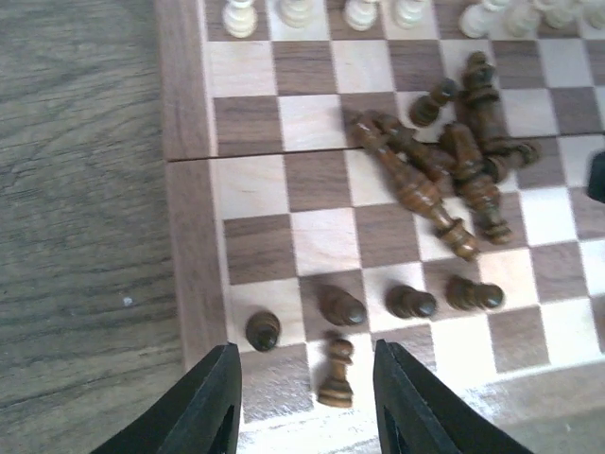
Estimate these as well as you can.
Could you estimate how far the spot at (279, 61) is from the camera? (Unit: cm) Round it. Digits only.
18
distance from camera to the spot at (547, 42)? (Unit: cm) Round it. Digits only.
21
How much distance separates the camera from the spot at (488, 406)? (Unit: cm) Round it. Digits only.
18
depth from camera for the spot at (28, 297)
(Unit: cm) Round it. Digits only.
17
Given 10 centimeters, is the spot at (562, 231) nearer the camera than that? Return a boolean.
false
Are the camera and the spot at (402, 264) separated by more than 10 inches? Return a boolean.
false
